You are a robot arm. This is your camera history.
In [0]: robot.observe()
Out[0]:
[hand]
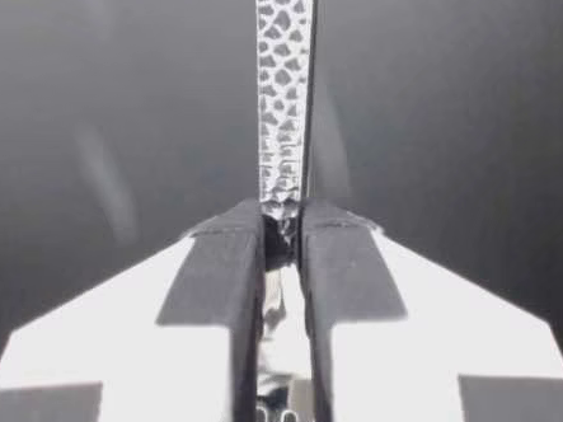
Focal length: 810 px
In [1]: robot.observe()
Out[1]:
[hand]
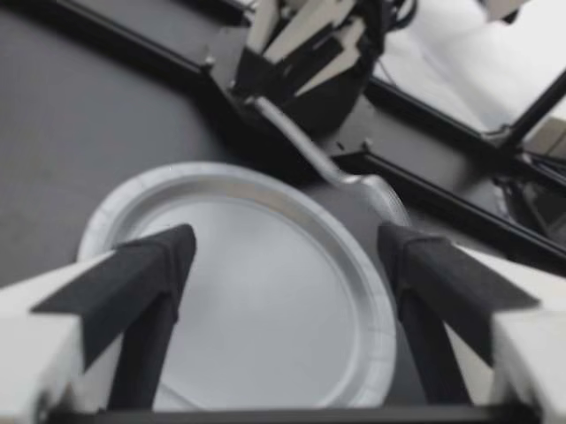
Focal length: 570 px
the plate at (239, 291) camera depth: 44.3 cm.
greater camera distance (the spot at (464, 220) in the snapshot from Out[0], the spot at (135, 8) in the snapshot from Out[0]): The spot at (135, 8) in the snapshot from Out[0].
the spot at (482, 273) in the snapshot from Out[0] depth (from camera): 25.2 cm.
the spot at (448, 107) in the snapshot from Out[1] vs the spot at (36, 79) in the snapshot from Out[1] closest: The spot at (36, 79) in the snapshot from Out[1].
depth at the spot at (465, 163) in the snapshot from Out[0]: 25.4 cm.
